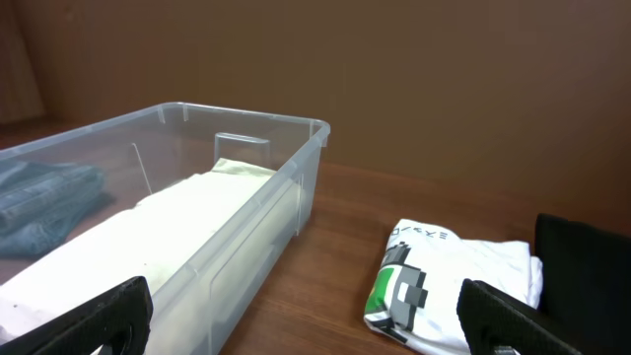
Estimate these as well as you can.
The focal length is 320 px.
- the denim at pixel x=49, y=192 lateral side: left
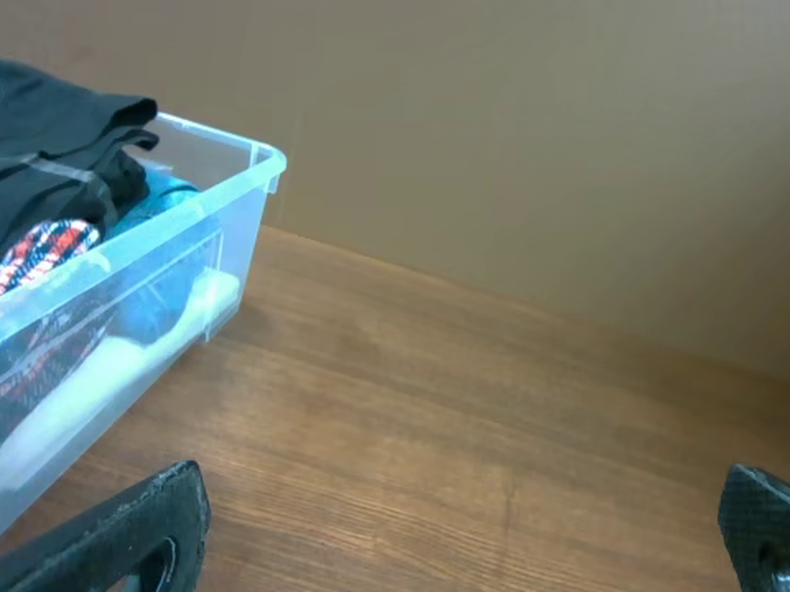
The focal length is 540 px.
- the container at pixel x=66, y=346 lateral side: left
